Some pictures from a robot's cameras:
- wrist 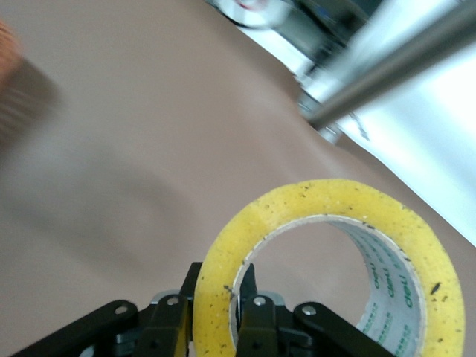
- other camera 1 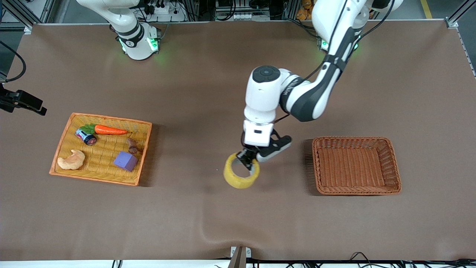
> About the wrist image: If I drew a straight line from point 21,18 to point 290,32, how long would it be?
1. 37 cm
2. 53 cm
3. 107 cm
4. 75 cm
1. 37 cm
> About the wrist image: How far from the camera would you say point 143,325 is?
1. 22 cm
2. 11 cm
2. 11 cm
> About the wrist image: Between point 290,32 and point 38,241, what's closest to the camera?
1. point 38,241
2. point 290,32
1. point 38,241
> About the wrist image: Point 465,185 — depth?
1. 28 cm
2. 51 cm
2. 51 cm
